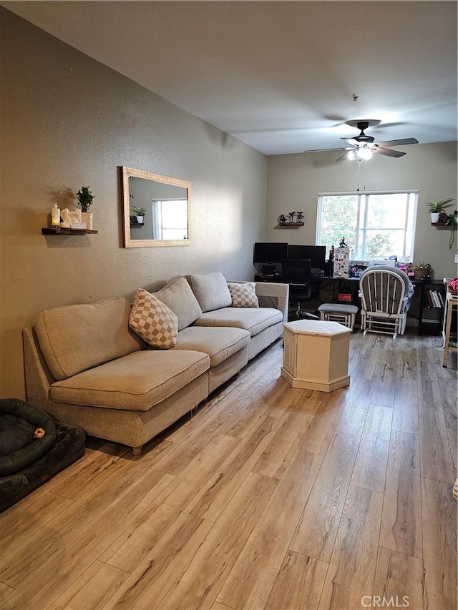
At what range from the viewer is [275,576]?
158cm

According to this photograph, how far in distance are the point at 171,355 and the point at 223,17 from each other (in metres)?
2.20

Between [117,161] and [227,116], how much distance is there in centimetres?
171

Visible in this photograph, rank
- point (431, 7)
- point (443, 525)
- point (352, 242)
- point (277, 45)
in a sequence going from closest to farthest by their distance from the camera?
point (443, 525) < point (431, 7) < point (277, 45) < point (352, 242)

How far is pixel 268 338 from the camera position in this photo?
4570mm

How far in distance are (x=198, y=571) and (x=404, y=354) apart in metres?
3.68

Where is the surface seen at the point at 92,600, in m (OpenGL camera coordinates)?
(-0.50, -1.09, -1.47)

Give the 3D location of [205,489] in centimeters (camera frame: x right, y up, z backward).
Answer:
(-12, -98, -212)

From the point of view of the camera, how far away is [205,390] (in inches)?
121

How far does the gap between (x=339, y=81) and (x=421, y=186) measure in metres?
2.97

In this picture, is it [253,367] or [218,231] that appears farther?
[218,231]

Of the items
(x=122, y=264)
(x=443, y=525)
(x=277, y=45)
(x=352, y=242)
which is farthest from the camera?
(x=352, y=242)

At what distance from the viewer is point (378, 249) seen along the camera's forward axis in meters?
6.16

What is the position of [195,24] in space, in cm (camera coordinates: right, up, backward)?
(-21, 176, -249)

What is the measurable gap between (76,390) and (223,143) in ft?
12.8

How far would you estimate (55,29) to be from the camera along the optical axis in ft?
8.39

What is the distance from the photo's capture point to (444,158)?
18.2ft

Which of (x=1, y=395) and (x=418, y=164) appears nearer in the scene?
(x=1, y=395)

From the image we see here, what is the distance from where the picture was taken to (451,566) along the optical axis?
5.34 ft

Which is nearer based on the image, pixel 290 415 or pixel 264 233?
pixel 290 415

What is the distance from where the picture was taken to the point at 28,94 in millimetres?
2521

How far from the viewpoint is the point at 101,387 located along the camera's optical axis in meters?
2.37

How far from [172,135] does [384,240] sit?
145 inches
